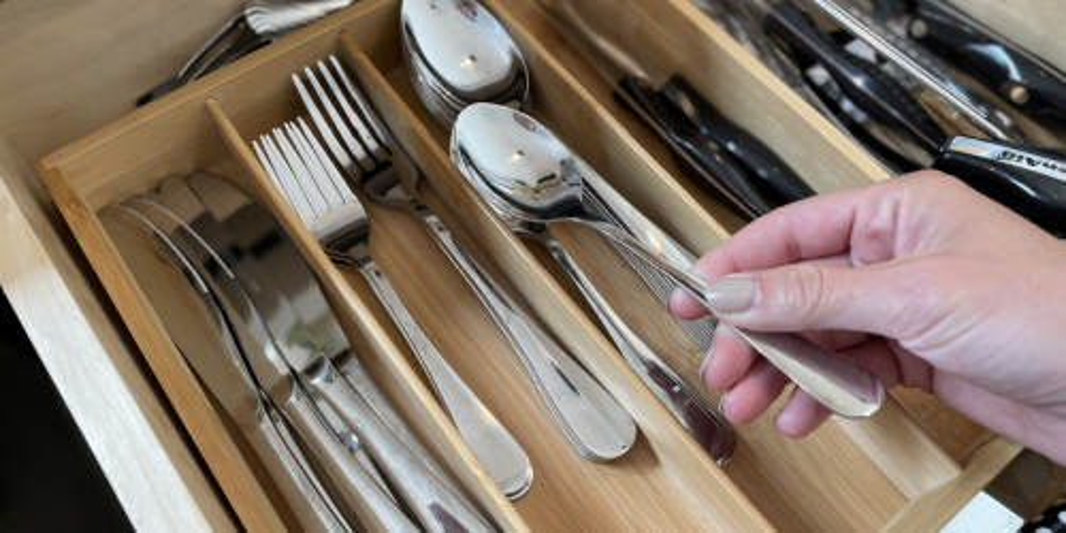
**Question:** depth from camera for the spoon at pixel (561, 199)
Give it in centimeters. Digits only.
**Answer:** 31.5

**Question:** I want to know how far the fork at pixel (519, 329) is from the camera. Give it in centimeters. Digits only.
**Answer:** 30.4

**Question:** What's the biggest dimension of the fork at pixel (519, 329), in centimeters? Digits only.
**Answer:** 16.7

